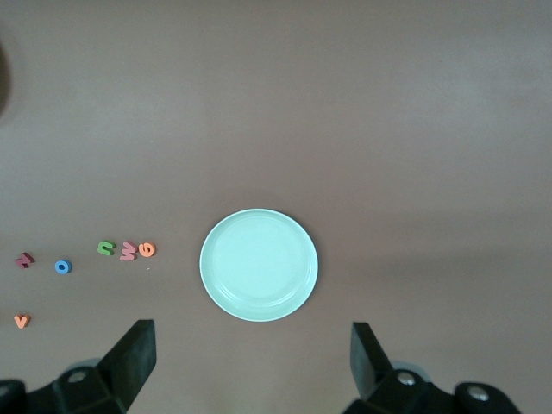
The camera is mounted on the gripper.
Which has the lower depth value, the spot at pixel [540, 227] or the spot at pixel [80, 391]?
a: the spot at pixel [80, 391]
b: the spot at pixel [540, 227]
a
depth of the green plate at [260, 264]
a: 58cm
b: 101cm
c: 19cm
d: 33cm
a
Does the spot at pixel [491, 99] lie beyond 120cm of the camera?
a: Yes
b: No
b
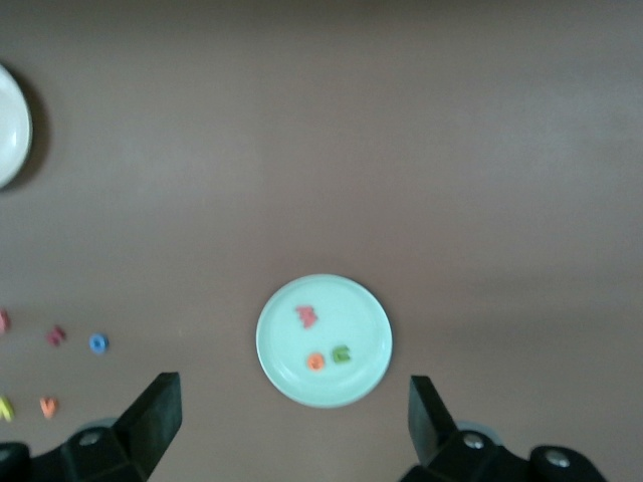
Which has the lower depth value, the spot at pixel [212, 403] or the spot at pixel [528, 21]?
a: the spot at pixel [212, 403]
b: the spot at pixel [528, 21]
b
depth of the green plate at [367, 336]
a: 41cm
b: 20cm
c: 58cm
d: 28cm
c
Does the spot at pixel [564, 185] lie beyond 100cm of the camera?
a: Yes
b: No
b
